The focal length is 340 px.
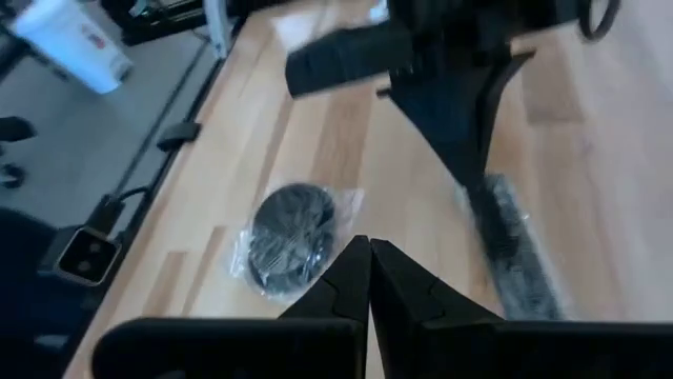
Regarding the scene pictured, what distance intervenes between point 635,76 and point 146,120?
2.401 metres

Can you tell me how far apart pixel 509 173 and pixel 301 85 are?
17.2 cm

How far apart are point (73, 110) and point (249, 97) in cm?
300.7

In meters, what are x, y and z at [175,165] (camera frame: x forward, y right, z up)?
(0.389, -0.184, 0.028)

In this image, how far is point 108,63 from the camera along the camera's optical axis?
2.475 metres

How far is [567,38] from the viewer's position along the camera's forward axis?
290 millimetres

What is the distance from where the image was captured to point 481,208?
23.7cm

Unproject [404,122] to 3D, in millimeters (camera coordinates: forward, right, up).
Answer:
(304, 61, 60)

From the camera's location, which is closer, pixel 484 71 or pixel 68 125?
pixel 484 71

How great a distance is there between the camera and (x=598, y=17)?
0.291 meters

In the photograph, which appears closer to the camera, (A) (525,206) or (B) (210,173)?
(A) (525,206)

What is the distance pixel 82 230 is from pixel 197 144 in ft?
0.476

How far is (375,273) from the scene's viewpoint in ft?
0.280

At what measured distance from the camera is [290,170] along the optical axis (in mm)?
322

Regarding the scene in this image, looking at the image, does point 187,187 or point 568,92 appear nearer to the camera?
point 568,92

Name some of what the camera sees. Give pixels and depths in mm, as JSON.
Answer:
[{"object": "shiny bag", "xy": [290, 236], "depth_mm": 271}]

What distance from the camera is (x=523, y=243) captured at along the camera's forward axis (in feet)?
0.707

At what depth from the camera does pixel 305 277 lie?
0.249 metres
